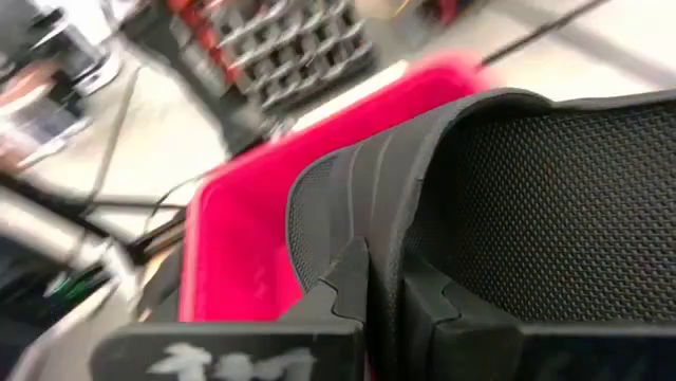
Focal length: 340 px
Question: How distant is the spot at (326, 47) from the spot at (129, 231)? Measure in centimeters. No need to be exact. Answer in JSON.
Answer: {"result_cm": 172}

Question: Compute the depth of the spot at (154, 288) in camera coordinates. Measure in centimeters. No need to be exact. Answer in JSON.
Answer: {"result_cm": 65}

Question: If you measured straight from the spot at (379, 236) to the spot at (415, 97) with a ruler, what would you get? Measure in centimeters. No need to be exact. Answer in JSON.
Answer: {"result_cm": 43}

